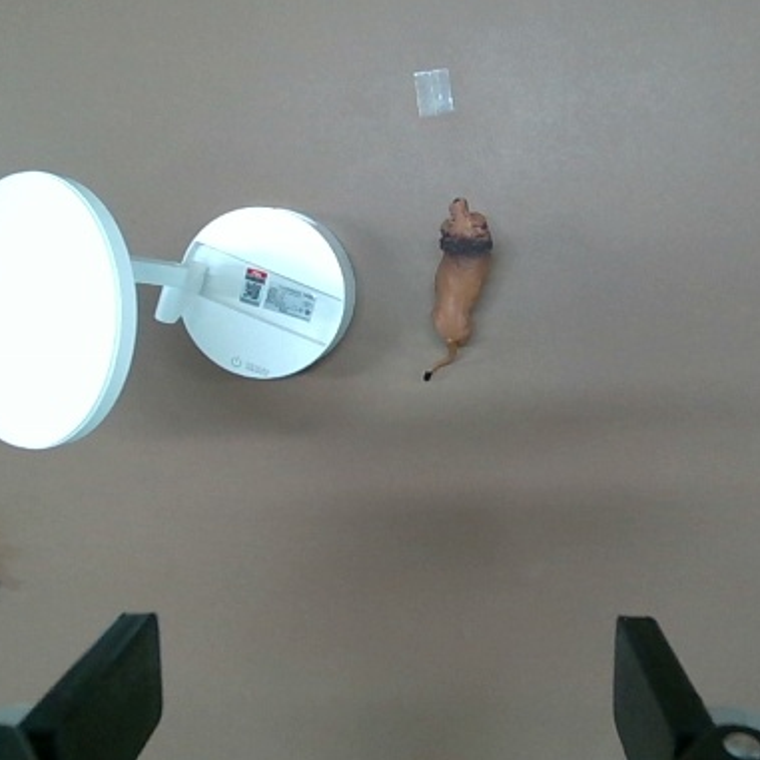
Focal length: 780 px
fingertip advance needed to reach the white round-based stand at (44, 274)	16.0 cm.
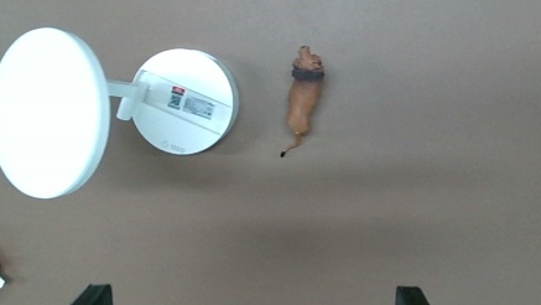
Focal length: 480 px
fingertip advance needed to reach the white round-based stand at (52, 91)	16.3 cm.
